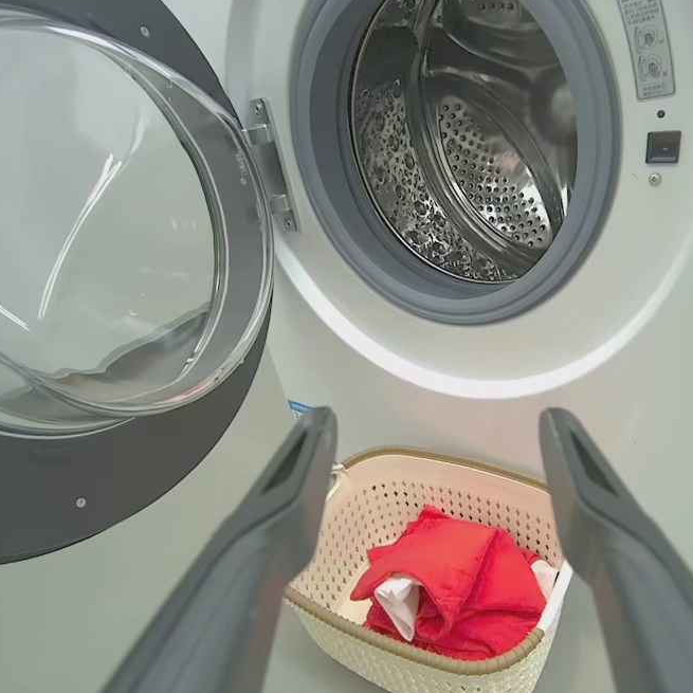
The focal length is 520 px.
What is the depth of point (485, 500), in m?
0.578
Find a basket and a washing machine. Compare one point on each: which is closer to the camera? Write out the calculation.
Basket: pixel (391, 480), depth ≈ 61.9 cm
Washing machine: pixel (594, 279), depth ≈ 42.6 cm
Compare the depths: 42.6 < 61.9
Closer: washing machine
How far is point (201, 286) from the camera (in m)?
0.455
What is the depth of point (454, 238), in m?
0.487
